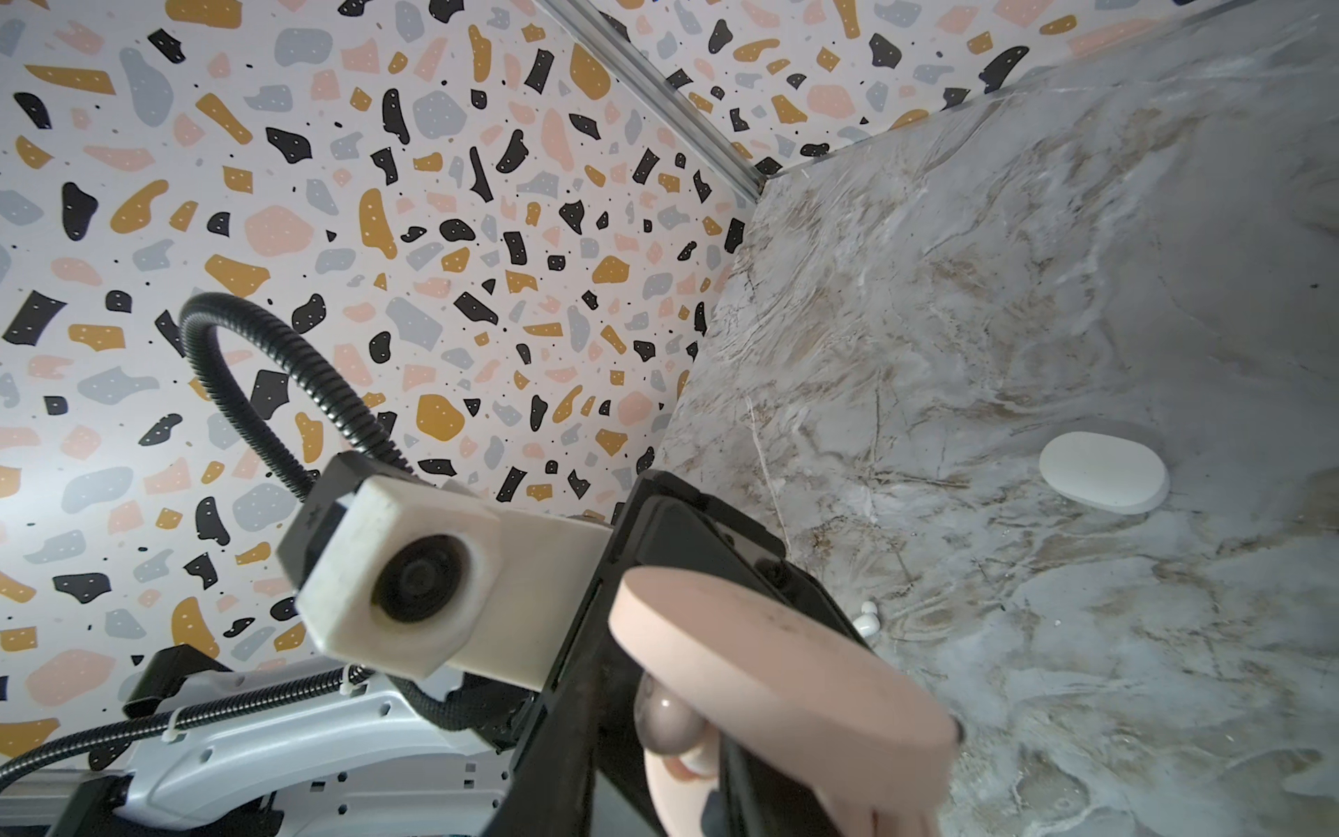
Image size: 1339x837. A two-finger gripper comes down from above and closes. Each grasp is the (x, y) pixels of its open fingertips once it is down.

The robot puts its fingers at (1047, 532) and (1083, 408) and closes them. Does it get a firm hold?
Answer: Yes

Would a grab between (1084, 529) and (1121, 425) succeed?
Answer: Yes

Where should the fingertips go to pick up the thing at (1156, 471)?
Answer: [[1084, 525], [1125, 431]]

